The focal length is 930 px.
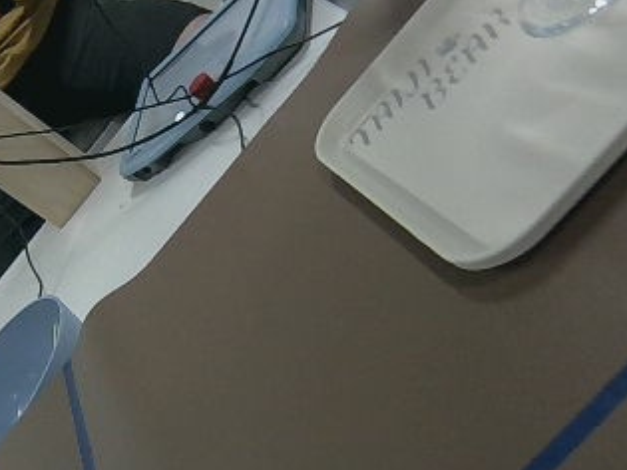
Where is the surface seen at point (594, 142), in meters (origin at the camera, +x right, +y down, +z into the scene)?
(0.115, -0.038, 0.405)

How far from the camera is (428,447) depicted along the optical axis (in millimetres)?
368

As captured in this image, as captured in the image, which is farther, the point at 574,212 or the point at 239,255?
the point at 239,255

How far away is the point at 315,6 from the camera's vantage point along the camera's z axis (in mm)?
1047

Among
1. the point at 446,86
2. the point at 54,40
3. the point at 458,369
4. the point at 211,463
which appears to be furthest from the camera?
the point at 54,40

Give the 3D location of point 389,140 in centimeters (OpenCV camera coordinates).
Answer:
(4.1, -5.2, 52.7)

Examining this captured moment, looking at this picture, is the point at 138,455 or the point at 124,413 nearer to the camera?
the point at 138,455

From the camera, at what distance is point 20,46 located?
4.970ft

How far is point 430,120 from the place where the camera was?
1.665ft

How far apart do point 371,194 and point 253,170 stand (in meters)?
0.169

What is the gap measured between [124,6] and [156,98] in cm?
38.6

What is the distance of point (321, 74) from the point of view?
64.8cm

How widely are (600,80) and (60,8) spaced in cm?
130.7

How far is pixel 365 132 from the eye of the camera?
1.806 feet

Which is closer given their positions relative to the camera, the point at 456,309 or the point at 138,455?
the point at 456,309

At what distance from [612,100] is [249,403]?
0.729 feet

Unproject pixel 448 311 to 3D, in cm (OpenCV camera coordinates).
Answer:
(5.8, 3.3, 40.9)

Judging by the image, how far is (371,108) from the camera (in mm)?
562

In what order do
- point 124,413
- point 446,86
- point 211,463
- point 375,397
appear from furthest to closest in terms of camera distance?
1. point 124,413
2. point 446,86
3. point 211,463
4. point 375,397

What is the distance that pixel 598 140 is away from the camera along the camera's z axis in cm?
40.4

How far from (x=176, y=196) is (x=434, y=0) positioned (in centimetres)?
50.6

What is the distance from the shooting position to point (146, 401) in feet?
1.828

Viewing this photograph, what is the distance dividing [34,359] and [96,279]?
198 mm
